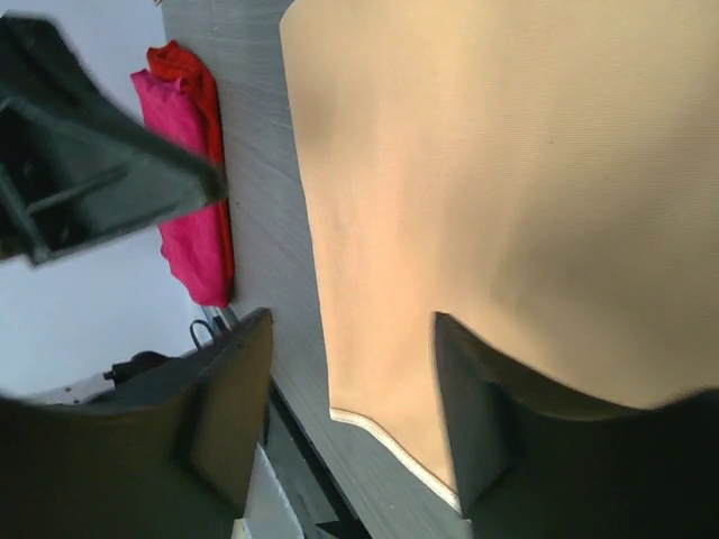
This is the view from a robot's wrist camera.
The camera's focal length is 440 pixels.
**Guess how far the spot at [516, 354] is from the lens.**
6.3 in

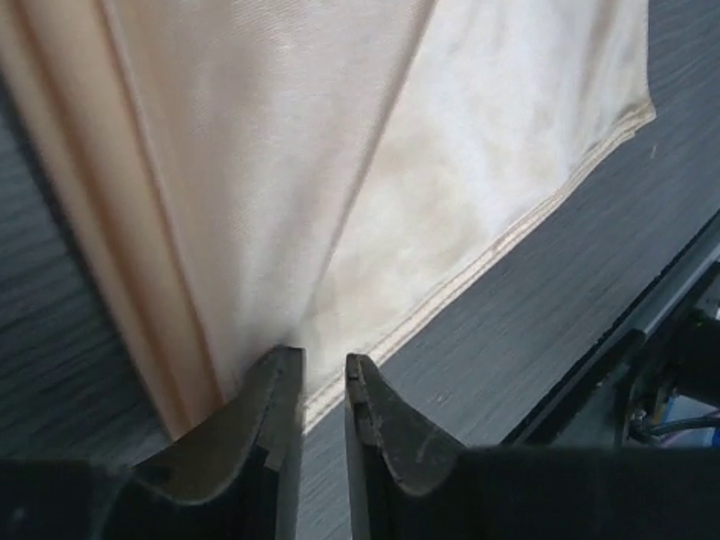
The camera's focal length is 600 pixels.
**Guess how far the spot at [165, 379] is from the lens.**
5.0 in

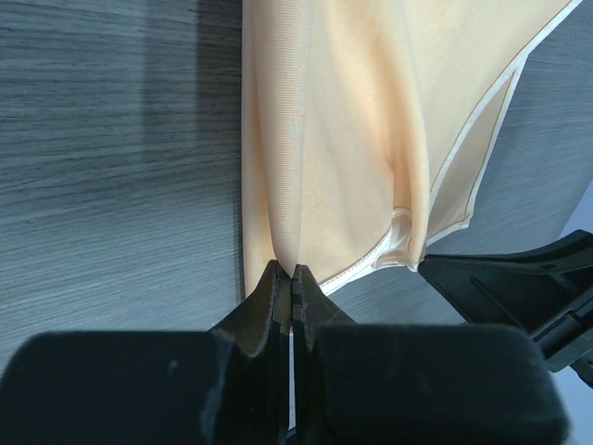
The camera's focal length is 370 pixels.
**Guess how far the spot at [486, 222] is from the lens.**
15.1 in

